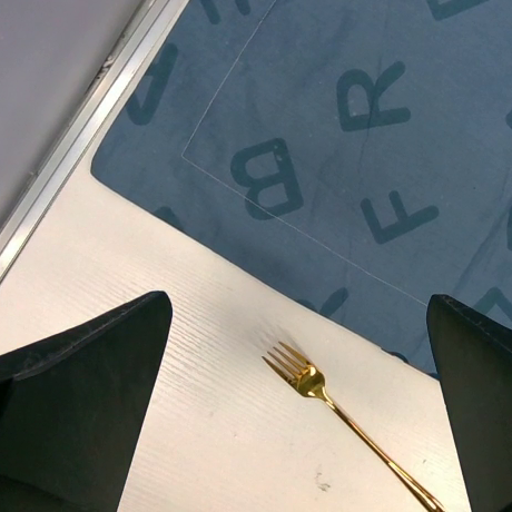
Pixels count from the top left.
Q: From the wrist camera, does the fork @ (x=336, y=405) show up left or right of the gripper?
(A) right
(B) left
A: (A)
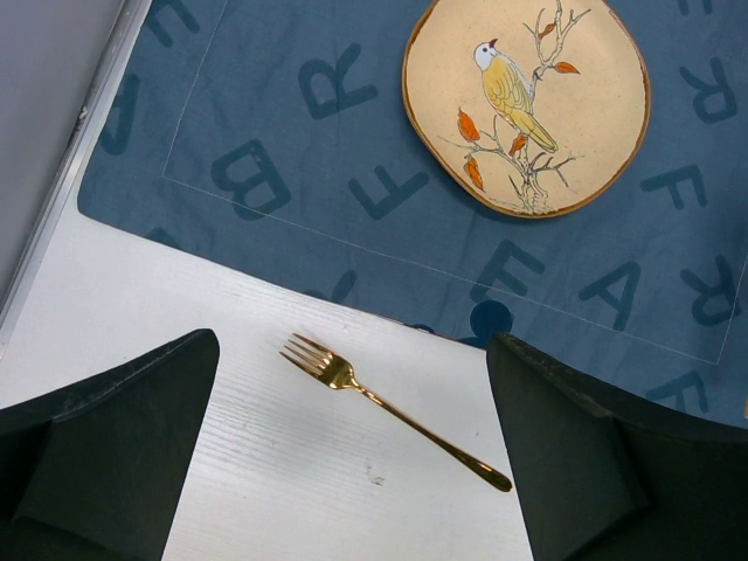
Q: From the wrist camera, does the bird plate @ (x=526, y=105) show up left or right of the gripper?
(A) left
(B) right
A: (B)
